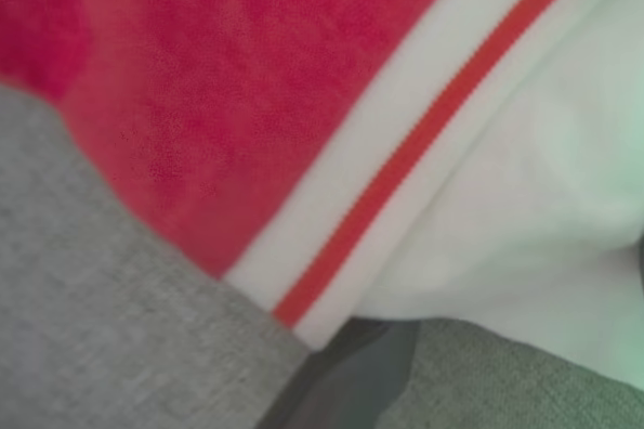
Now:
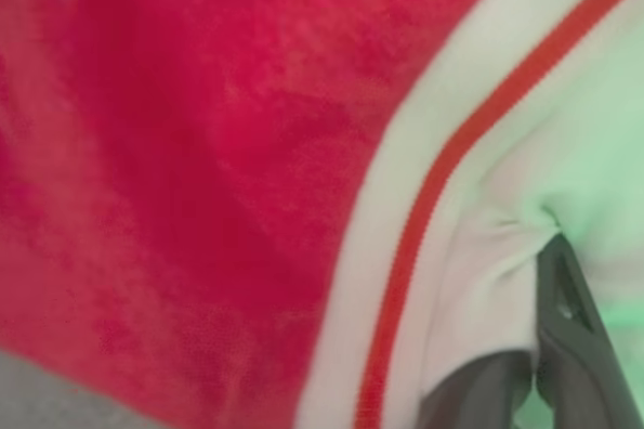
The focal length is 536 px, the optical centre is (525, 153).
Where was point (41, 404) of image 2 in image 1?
[49, 177]
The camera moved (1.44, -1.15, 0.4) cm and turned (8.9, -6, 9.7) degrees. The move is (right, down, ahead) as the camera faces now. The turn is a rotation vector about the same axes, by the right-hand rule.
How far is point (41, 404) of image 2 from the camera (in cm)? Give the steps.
In image 1: (49, 177)
Lens distortion: too large to triangulate
Depth ≈ 8.3 cm
